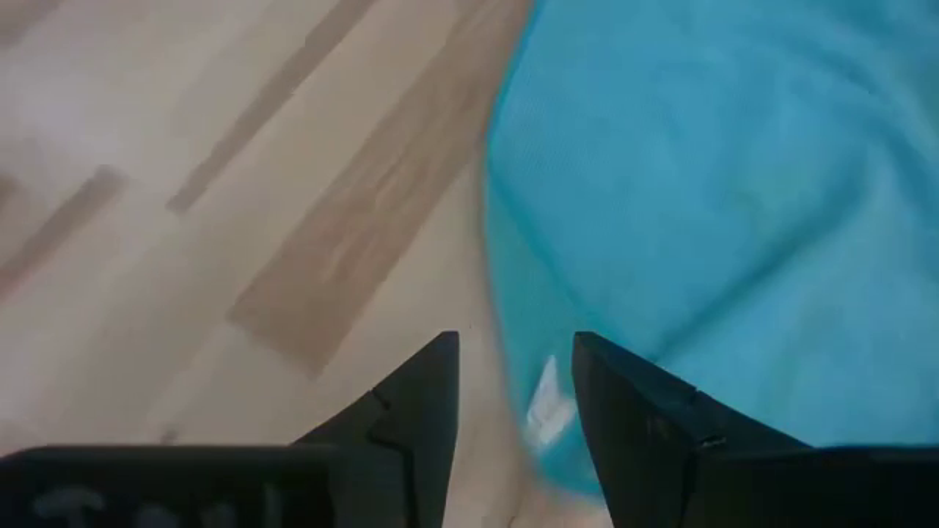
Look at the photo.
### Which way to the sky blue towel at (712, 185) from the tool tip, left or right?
right

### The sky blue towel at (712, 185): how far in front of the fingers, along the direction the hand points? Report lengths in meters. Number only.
0.144

